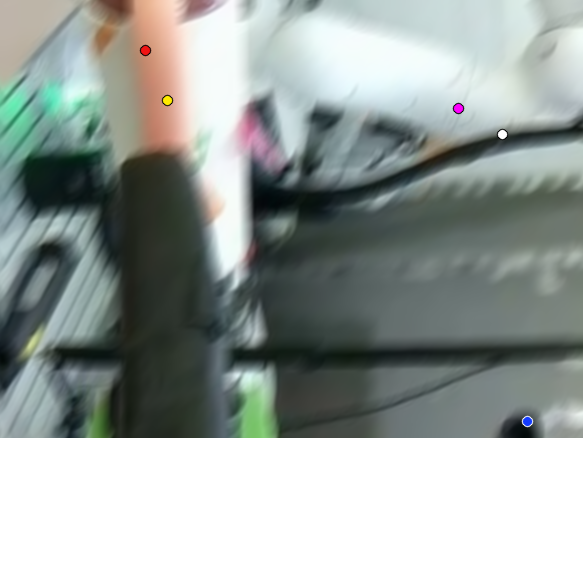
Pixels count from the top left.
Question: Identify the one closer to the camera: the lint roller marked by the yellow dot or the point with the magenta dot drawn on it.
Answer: the lint roller marked by the yellow dot

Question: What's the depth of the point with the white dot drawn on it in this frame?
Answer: 95.4 cm

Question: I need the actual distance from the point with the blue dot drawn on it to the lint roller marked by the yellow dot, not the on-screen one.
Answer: 153.8 cm

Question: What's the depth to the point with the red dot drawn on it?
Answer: 17.4 cm

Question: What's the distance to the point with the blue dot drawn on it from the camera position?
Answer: 155.0 cm

